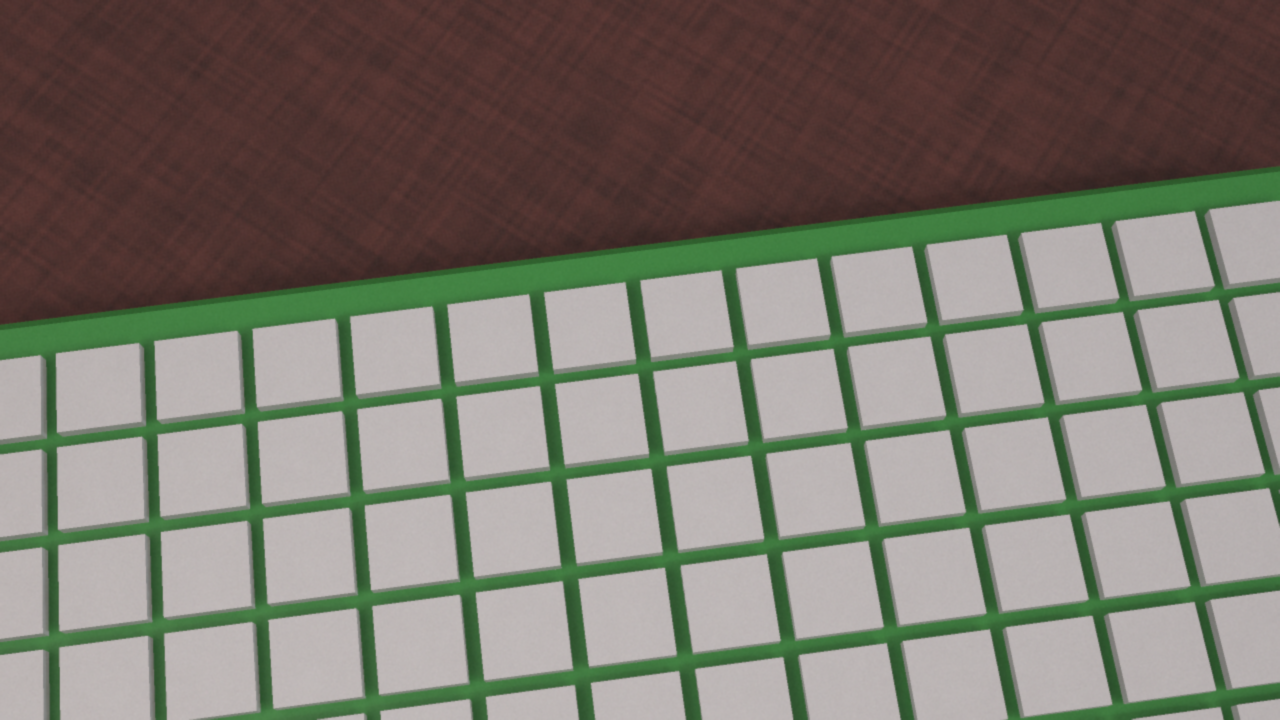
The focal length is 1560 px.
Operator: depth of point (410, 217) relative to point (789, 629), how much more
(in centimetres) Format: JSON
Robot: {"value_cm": 4.5}
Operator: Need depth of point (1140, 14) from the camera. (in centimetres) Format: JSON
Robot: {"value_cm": 34.6}
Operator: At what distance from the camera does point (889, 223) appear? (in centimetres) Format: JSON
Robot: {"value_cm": 31.3}
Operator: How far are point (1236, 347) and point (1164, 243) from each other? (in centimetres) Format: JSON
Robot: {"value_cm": 2.4}
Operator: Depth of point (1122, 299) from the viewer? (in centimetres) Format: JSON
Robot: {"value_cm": 30.7}
